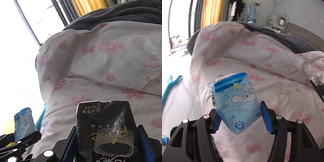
* **camera range to the blue pack at [23, 124]:** 23.0 cm
* **depth offset the surface at [17, 135] relative to the black tissue pack at [106, 140]:** 13.7 cm
* **distance between the blue pack at [23, 124] and the grey blanket at [140, 12]:** 38.8 cm
* **distance the surface at [157, 41] to the black tissue pack at [106, 140]:** 20.9 cm
* **line length the surface at [141, 15] to the surface at [137, 112]:** 25.4 cm
